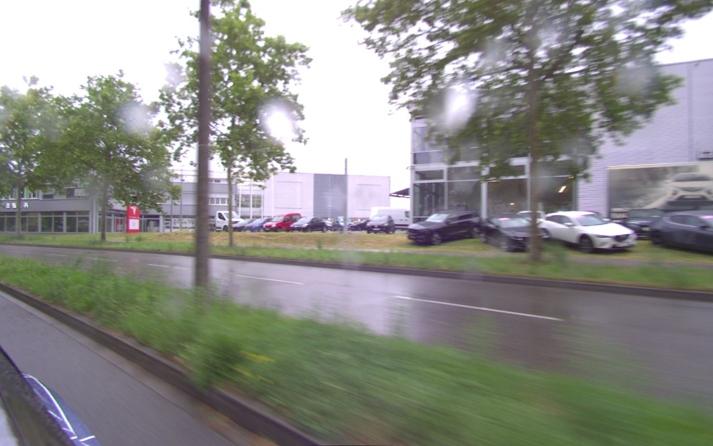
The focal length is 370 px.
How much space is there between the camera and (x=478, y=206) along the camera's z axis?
1009 inches

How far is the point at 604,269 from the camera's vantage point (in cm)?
1023

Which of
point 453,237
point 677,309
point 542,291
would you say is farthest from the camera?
point 453,237

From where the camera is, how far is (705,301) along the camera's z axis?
6804 millimetres

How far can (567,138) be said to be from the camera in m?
13.8

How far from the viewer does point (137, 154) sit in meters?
26.9

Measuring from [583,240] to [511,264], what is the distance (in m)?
6.35

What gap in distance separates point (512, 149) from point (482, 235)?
21.9 feet

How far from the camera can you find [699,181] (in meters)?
20.4

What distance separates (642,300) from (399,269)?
5.85m

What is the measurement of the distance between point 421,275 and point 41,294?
8802 millimetres

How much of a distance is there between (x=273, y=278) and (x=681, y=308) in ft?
31.0

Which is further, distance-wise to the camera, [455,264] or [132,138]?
[132,138]

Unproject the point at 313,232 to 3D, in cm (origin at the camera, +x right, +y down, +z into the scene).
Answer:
(-298, 80, 2927)

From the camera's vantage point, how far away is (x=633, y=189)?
21.7m

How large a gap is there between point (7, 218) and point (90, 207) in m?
17.3

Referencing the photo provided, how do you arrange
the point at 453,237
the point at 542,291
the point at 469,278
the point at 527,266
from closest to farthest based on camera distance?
the point at 542,291
the point at 469,278
the point at 527,266
the point at 453,237

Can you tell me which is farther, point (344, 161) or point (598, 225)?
point (344, 161)

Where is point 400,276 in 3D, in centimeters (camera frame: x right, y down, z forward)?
(147, 156, 1085)

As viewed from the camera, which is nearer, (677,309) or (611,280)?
(677,309)

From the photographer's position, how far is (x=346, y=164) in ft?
87.6

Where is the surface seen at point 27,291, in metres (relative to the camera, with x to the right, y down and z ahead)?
(-6.93, 1.45, 7.93)

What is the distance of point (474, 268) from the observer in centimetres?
1033
